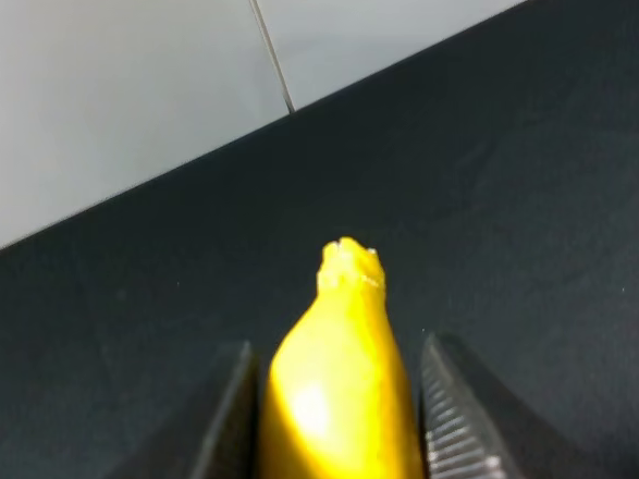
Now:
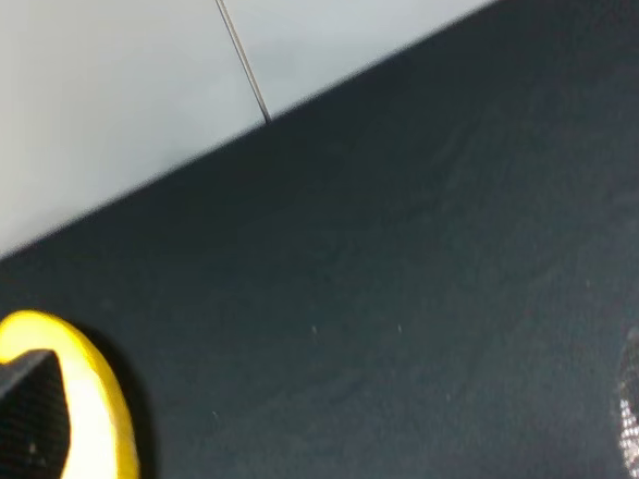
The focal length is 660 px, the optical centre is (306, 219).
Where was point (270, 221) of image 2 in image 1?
[291, 217]
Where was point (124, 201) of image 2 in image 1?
[142, 192]
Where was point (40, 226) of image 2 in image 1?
[55, 215]
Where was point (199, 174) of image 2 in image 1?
[219, 167]
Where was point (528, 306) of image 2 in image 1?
[560, 314]
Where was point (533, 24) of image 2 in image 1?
[570, 22]
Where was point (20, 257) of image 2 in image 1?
[33, 245]
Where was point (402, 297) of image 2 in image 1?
[427, 300]
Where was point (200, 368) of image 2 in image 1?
[216, 366]
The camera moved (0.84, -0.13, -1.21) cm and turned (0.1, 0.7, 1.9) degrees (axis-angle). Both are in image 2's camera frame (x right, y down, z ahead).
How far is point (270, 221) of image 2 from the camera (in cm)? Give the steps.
Match in image 1: (291, 217)
Lens distortion: small
With the camera's turn undone = (291, 217) rotated by (-0.1, -0.7, -1.9) degrees = (283, 219)
Disparity in x = 283 - 270 = 13 px
Pixels from centre = 283 - 306 = -23 px
Depth = (focal length * move right - pixels from centre * move ahead) / disparity = (660 * 0.84 - (-23) * (-1.21)) / 13 = (554.4 - 27.83) / 13 = 526.57 / 13 = 40.5 cm
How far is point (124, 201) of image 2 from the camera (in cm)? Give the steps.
Match in image 1: (142, 192)
Lens distortion: small
With the camera's turn undone = (142, 192) rotated by (-0.1, -0.7, -1.9) degrees = (133, 199)
Disparity in x = 133 - 124 = 9 px, too small to triangulate
Depth by eye ~ 43.7 cm
